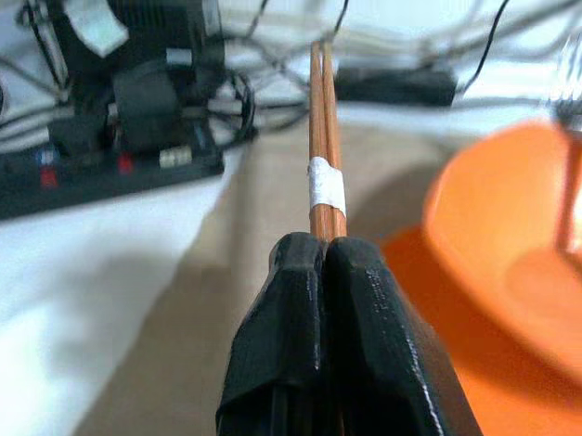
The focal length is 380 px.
farther target (point 164,295, the power strip near 106,167)	power strip near 106,167
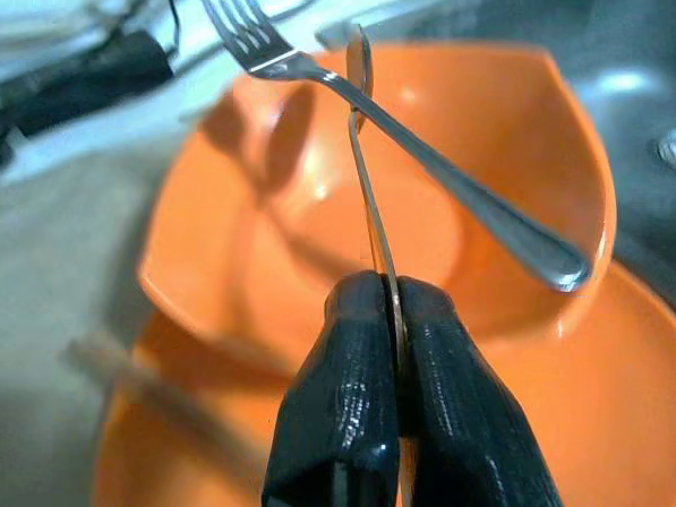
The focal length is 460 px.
farther target (point 153,260, point 143,48)	point 143,48
